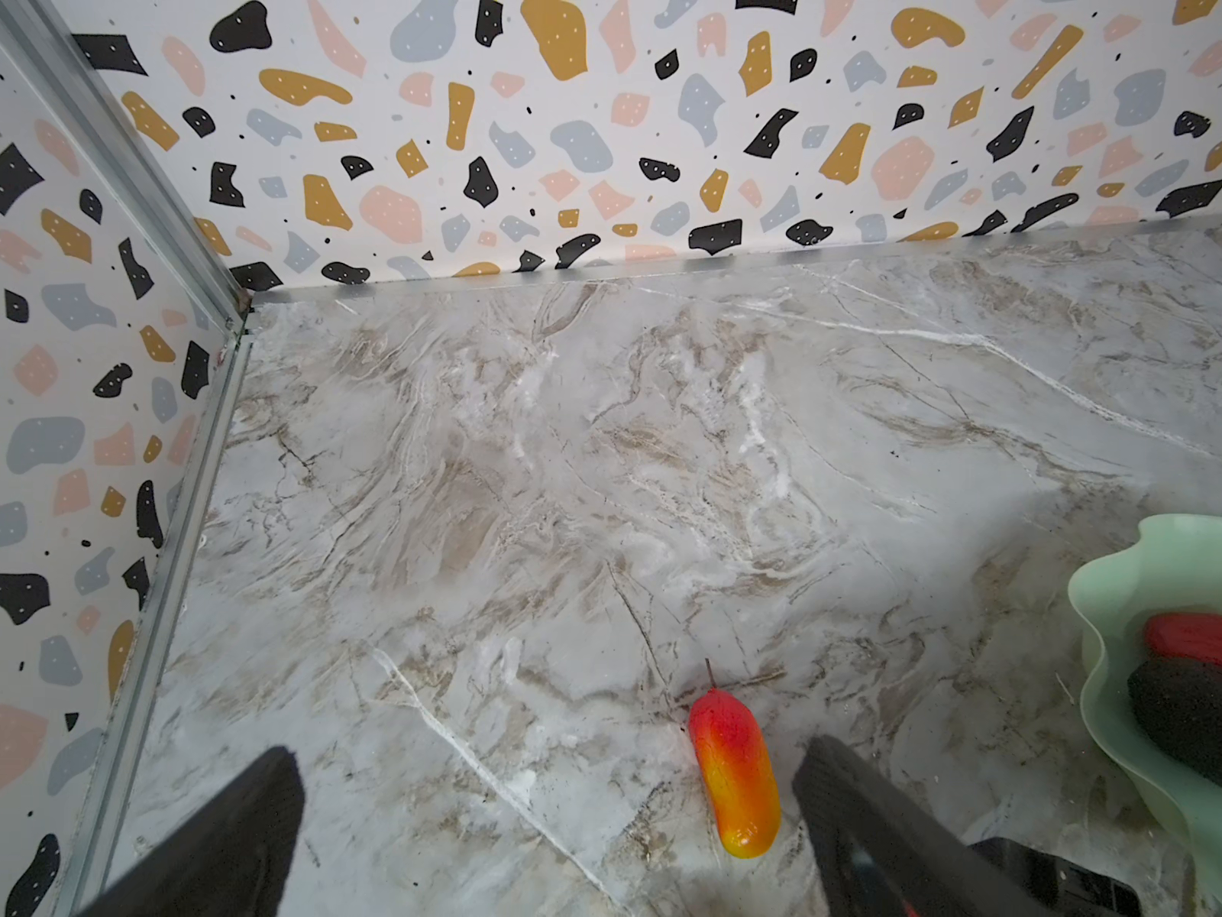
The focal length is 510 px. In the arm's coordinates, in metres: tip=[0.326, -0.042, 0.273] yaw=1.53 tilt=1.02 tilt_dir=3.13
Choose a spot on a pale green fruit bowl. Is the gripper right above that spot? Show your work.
Pale green fruit bowl: at (1110, 571)
Where the gripper would land: (565, 803)
Error right in the image ≈ 0.333 m
Error up in the image ≈ 0.110 m
Image right, in the arm's axes = (cos(yaw), sin(yaw)) = (cos(1.53), sin(1.53)) = (0.041, 0.999)
Image up, in the arm's axes = (-sin(yaw), cos(yaw)) = (-0.999, 0.041)
Move = error right × image right + error up × image up = 0.333 × (0.041, 0.999) + 0.110 × (-0.999, 0.041) = (-0.096, 0.337) m
New position = tip + move = (0.326, -0.042) + (-0.096, 0.337) = (0.230, 0.295) m
Length of the move = √((-0.096)² + 0.337²) = 0.350 m
Lined up (within 0.02 m)? 0.350 ≥ 0.02, so no
